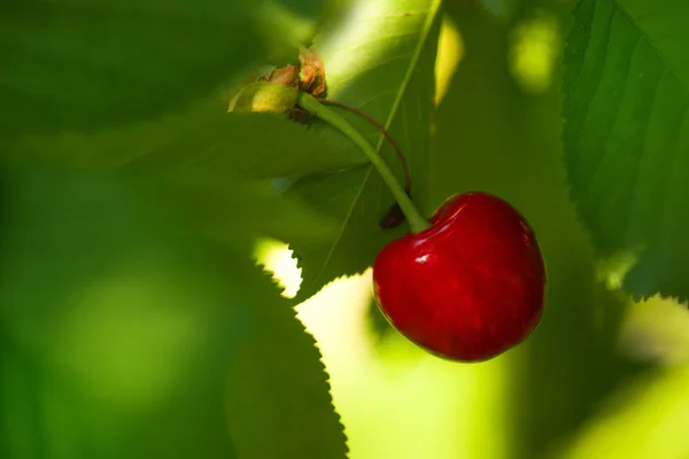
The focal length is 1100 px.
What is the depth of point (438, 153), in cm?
17.2
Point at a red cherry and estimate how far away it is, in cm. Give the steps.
Pixel: (463, 280)
Opposite edges: (389, 319), (536, 241)
Span in the image = √((536 − 389)² + (319 − 241)²) = 166 px
Physical span ≈ 2.0 cm
Depth = focal length × physical span / span in the image = 1100 × 2.0 / 166 = 13.3 cm
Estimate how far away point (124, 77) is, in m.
0.094
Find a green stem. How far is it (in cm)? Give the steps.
Pixel: (371, 155)
Opposite edges: (302, 91), (428, 227)
Span in the image = √((428 − 302)² + (227 − 91)²) = 185 px
Physical span ≈ 2.3 cm
Depth = focal length × physical span / span in the image = 1100 × 2.3 / 185 = 13.7 cm
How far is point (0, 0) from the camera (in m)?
0.094
